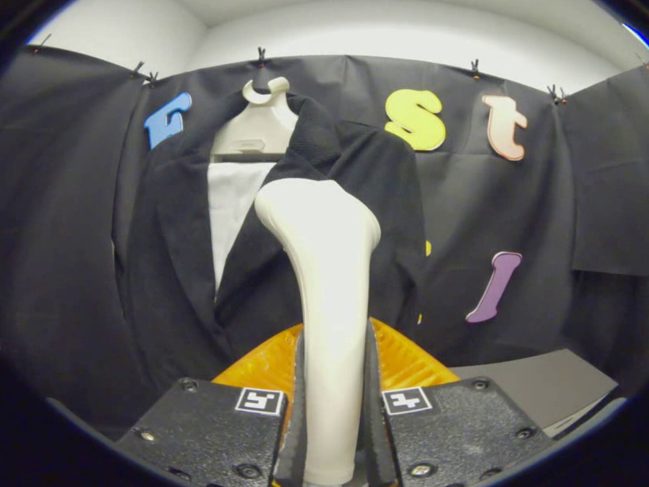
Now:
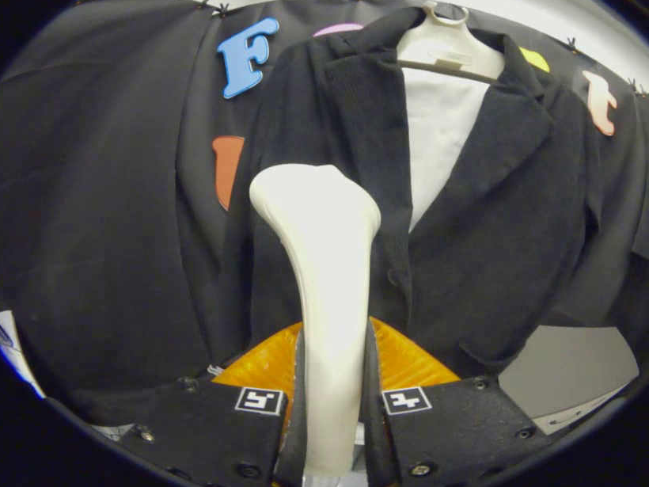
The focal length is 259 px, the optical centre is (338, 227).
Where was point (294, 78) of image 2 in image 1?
[146, 182]
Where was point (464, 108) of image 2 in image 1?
[251, 193]
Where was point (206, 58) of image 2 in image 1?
[135, 132]
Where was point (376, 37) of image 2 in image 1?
[189, 139]
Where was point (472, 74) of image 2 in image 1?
[268, 155]
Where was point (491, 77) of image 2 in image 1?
[280, 155]
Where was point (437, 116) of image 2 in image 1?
[232, 205]
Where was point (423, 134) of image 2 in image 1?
[222, 222]
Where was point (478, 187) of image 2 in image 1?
[253, 262]
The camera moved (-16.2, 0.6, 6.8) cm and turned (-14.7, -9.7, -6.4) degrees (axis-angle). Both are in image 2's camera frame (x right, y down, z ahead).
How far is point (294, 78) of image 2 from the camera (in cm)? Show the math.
Same point in image 1: (146, 182)
Lens distortion: too large to triangulate
Estimated depth ~ 23.2 cm
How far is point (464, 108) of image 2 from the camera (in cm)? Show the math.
Same point in image 1: (251, 193)
Lens distortion: too large to triangulate
Estimated depth ~ 19.9 cm
